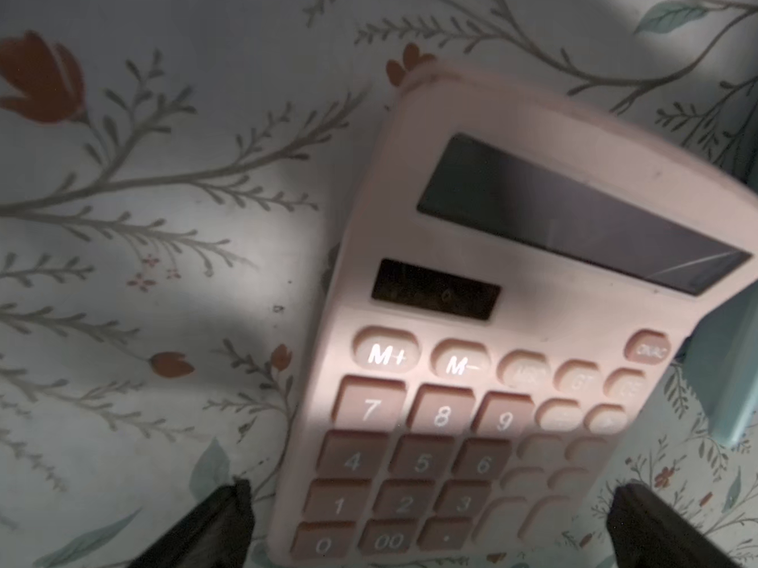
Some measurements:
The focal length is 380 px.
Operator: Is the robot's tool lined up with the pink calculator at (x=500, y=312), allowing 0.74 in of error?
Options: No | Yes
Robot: No
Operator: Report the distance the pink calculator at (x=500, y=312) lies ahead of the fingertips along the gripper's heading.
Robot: 0.025 m.
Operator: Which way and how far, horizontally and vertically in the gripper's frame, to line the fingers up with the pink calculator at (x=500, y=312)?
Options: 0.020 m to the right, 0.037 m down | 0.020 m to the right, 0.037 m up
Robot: 0.020 m to the right, 0.037 m up
